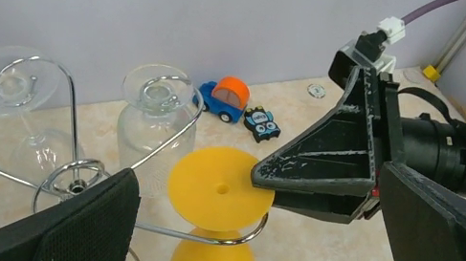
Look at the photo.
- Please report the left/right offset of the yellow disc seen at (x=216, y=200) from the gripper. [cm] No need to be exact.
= 3 to the left
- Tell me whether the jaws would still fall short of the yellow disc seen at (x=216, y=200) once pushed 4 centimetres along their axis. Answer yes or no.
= yes
